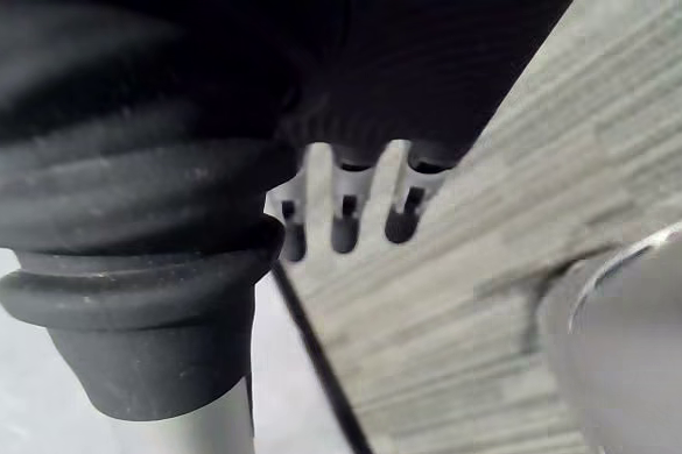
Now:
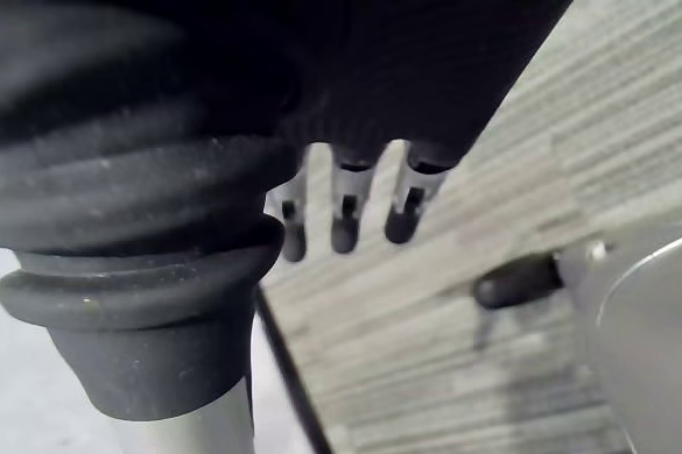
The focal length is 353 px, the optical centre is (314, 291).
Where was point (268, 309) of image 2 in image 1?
[306, 318]
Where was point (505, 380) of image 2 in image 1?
[560, 386]
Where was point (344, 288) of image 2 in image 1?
[381, 295]
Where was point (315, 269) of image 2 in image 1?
[352, 275]
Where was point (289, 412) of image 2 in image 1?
[332, 422]
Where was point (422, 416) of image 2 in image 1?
[471, 425]
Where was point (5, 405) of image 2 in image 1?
[67, 418]
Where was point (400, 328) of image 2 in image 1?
[442, 334]
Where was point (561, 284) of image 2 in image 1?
hidden
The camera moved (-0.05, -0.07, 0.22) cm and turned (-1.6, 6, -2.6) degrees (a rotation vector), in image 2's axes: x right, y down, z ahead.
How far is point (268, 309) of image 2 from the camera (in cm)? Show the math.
Same point in image 1: (306, 318)
Lens distortion: small
Without the rotation = (306, 318) rotated by (1.6, -6, 2.6) degrees = (268, 307)
Shift in y = 307 − 309 = -2 px, too small to triangulate
Estimated depth ≈ 74.8 cm
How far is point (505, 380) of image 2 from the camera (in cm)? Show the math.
Same point in image 1: (560, 386)
Lens distortion: small
Without the rotation = (560, 386) rotated by (1.6, -6, 2.6) degrees = (503, 379)
Shift in x = 503 − 505 = -2 px, too small to triangulate
Estimated depth ≈ 55.9 cm
